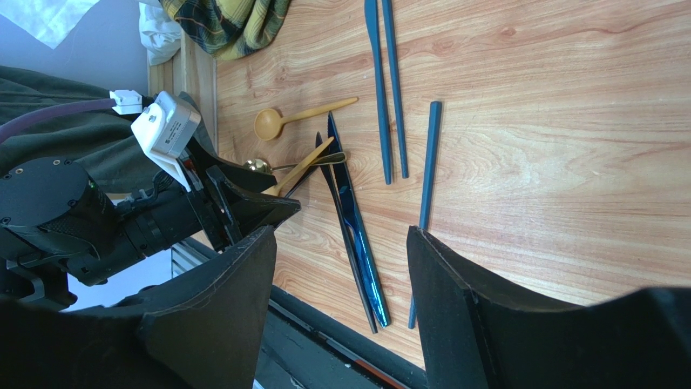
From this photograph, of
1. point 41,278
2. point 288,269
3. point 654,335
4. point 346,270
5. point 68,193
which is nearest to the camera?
point 654,335

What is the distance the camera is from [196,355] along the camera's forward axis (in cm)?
7.1

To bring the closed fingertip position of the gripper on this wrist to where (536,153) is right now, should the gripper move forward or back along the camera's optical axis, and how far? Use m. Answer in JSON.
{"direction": "forward", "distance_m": 0.068}

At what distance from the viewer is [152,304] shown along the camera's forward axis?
69 millimetres

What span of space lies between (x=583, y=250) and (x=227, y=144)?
502 millimetres

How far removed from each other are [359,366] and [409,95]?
10.72 inches

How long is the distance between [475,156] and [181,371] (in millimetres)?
231

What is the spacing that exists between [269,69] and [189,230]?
242 millimetres

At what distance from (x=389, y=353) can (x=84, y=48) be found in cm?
77.4

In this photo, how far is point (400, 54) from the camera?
0.294 m

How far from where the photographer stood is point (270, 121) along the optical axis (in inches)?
17.40

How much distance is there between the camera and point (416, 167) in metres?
0.288

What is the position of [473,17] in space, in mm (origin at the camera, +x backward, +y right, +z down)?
(-244, 94, -125)

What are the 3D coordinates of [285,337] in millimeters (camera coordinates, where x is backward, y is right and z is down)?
(-454, -73, 189)

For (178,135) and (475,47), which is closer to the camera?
(475,47)

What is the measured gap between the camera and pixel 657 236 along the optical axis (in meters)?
0.176

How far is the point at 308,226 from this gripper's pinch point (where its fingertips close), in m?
0.259

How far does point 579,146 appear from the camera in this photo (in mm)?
200

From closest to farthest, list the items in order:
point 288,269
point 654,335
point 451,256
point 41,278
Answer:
point 654,335 → point 451,256 → point 41,278 → point 288,269

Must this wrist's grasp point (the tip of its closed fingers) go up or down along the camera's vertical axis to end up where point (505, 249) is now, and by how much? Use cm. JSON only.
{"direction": "down", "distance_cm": 2.1}

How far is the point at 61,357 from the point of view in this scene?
4.2cm

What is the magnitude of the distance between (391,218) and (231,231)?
14.8 cm

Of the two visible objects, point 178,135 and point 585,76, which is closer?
point 585,76

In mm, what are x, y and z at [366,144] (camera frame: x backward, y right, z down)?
(-329, 24, -46)

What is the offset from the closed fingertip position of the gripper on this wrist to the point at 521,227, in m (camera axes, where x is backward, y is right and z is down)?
(-0.077, 0.119, 0.005)

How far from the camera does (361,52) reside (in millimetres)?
329

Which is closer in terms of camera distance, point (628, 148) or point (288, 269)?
point (628, 148)
